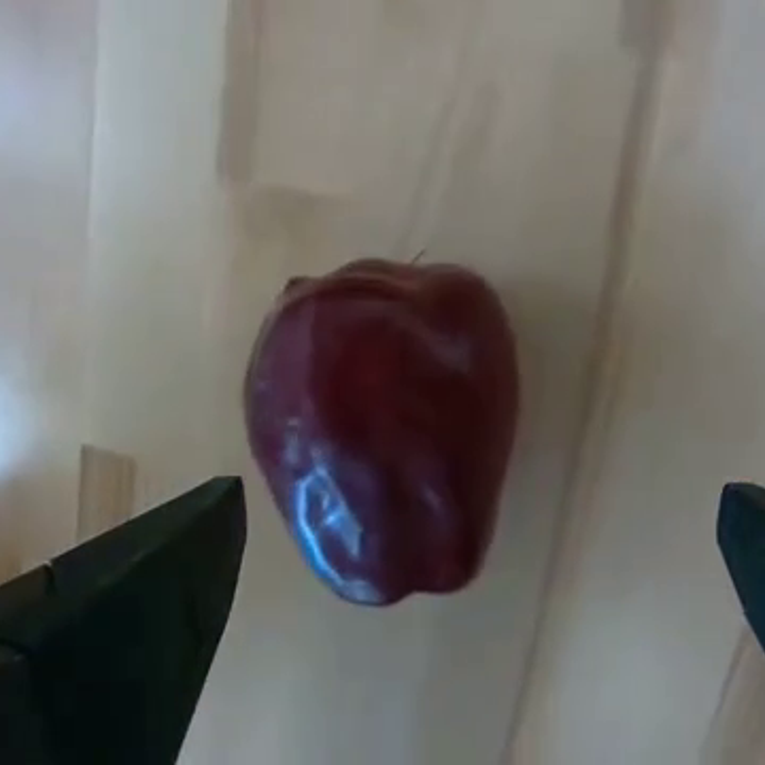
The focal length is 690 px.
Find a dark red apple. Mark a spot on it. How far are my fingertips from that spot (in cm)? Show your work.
Where the fingertips would meet: at (486, 509), depth ≈ 11.0 cm
Dark red apple: at (379, 455), depth ≈ 14.5 cm
Ahead = object depth − fingertip depth = 14.5 − 11.0 = 3.5 cm
Right of the fingertips ≈ -1.9 cm
Down from the fingertips ≈ -0.5 cm
Straight-line distance = √(ahead² + right² + down²) = √(3.5² + (-1.9)² + (-0.5)²) = 4.0 cm
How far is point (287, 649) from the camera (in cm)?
23.1
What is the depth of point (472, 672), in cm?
21.5
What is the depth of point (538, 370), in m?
0.191
